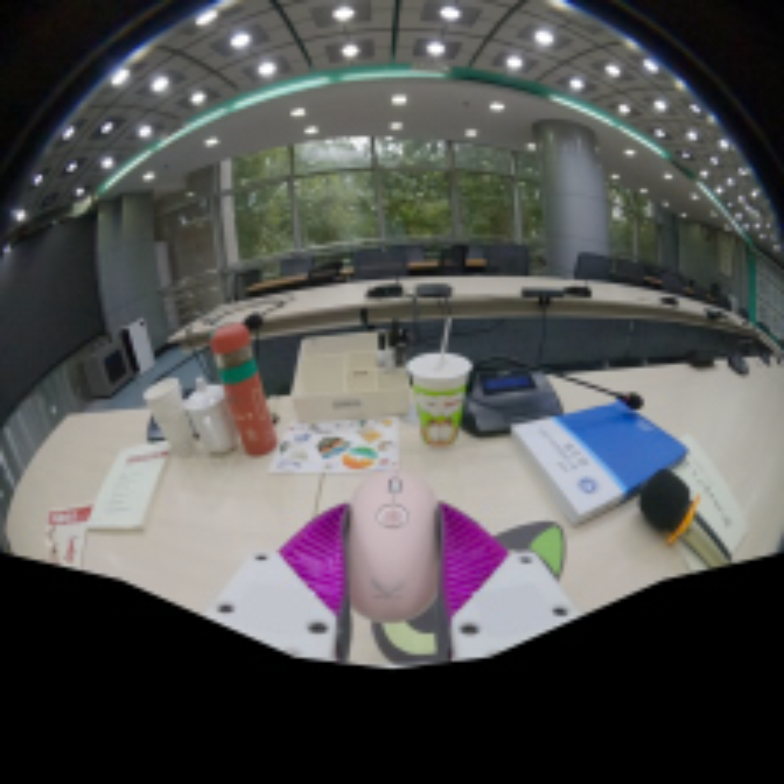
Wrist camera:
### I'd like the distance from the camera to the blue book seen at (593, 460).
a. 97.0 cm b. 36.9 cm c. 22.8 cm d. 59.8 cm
b

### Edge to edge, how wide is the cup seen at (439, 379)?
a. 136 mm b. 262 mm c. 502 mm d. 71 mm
d

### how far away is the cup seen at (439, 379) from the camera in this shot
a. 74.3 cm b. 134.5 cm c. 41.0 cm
c

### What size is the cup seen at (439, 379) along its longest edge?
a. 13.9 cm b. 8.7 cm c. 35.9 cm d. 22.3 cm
a

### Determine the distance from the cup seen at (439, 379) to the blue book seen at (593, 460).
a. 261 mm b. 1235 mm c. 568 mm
a

